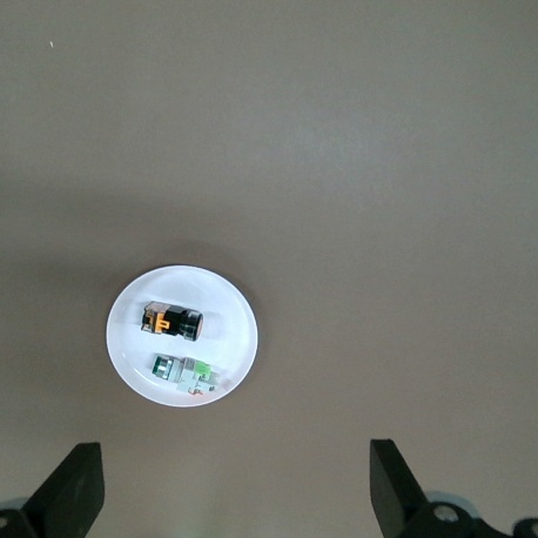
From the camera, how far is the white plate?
Around 56.3 centimeters
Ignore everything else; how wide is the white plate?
Around 18.4 centimeters
